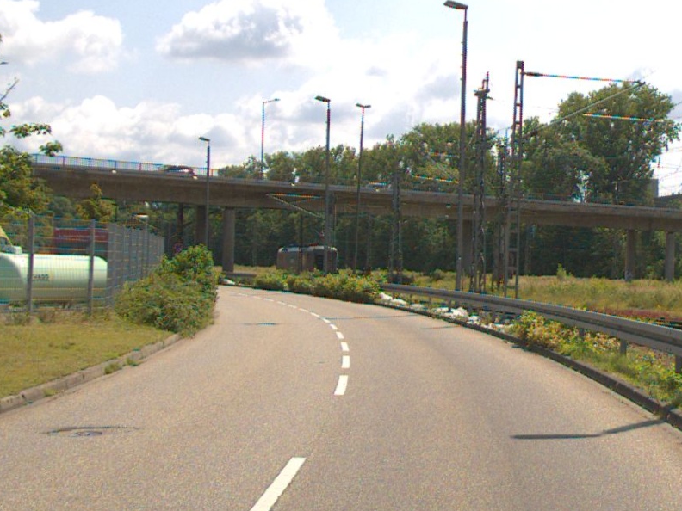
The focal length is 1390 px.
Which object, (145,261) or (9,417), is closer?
(9,417)

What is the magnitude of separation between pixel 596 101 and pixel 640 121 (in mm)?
1597

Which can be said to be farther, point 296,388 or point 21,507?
point 296,388

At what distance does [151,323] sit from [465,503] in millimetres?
21922

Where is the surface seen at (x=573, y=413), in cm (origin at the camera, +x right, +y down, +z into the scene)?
(250, 163, 1485)

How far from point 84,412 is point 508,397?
4855 millimetres

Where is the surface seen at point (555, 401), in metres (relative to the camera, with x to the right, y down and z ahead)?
(2.53, 1.64, 16.21)

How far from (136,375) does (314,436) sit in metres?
7.69

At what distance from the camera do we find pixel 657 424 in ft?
44.9

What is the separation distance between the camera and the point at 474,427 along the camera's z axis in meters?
13.7

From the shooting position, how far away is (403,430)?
13411 millimetres

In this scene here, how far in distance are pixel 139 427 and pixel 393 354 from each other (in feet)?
36.2

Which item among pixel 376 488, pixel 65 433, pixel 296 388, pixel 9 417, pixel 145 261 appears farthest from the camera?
pixel 145 261

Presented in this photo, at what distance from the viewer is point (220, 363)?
22596 mm

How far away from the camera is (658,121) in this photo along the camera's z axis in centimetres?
4104

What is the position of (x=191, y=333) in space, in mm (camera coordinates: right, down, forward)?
(-3221, 1629, 31022)

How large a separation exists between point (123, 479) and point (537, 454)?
3383mm

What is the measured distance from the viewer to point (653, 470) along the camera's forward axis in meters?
10.6

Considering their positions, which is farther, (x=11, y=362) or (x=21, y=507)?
(x=11, y=362)

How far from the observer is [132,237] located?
38.5m

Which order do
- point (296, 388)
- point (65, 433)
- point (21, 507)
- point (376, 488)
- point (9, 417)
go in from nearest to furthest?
point (21, 507)
point (376, 488)
point (65, 433)
point (9, 417)
point (296, 388)

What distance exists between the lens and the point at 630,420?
14.1 metres

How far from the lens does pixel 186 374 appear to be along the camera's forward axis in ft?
66.9
